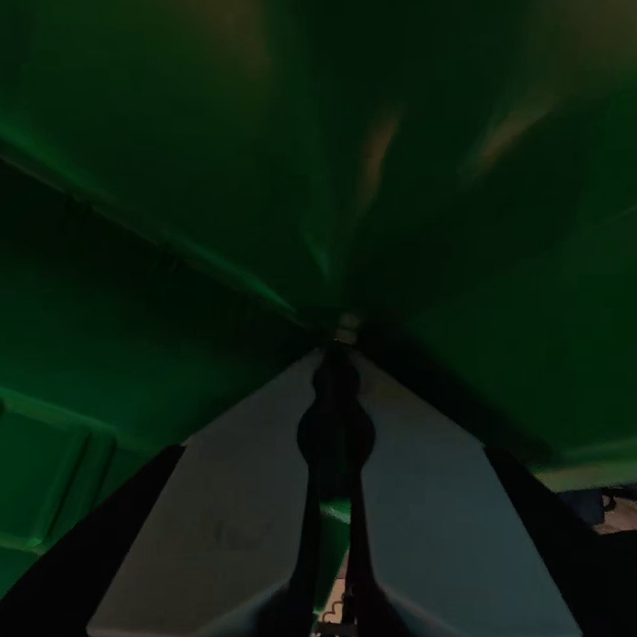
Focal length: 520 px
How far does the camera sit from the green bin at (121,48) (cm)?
9.9 cm.
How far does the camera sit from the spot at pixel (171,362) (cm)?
13.2 cm.
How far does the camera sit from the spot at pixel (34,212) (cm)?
12.5 cm.
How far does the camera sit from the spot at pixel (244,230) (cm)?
13.1 cm.
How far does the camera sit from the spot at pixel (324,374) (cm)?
12.0 cm.
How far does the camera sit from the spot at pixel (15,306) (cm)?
11.6 cm.
